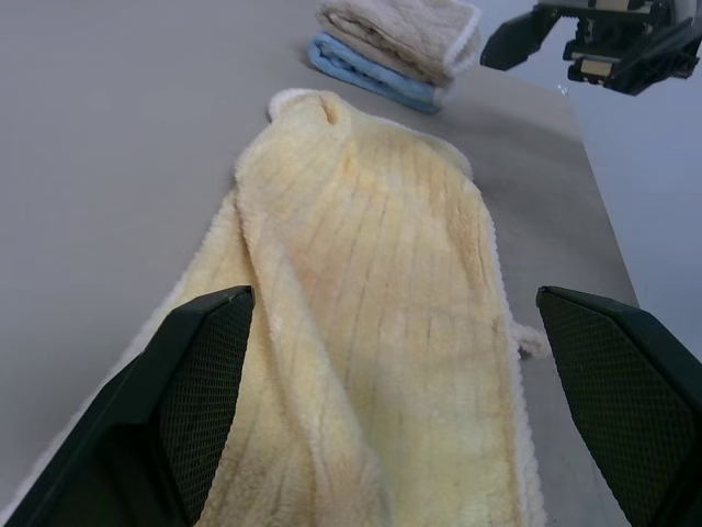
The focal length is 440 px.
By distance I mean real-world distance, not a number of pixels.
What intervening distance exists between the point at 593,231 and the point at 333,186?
22.6cm

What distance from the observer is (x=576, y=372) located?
0.287 feet

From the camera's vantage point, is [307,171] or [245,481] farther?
[307,171]

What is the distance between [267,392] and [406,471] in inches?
2.40

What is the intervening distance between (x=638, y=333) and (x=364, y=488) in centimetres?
11.1

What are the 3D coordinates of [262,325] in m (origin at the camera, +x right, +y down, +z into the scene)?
(-0.038, 0.026, 0.186)

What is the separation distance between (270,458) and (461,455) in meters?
0.078

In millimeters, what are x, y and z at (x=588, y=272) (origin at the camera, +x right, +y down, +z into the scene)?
(168, 5, 305)

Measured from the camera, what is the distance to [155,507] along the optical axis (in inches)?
2.43

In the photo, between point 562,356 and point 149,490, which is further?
point 562,356

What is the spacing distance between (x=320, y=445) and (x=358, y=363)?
0.043 meters

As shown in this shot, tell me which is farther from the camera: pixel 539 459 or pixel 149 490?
pixel 539 459

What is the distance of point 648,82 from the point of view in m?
0.235

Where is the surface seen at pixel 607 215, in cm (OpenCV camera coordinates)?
(23.1, -4.5, 38.8)

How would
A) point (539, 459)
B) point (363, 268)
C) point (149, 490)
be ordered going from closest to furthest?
point (149, 490), point (539, 459), point (363, 268)

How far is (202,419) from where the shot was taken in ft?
0.234

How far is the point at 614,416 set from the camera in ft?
0.244

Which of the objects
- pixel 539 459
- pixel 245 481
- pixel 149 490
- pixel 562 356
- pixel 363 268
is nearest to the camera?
pixel 149 490

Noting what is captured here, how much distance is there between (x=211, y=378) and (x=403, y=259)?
18.7cm

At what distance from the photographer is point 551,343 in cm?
9.8

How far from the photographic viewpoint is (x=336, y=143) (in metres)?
0.304

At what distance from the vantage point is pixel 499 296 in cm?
24.8

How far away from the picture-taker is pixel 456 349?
0.214 metres
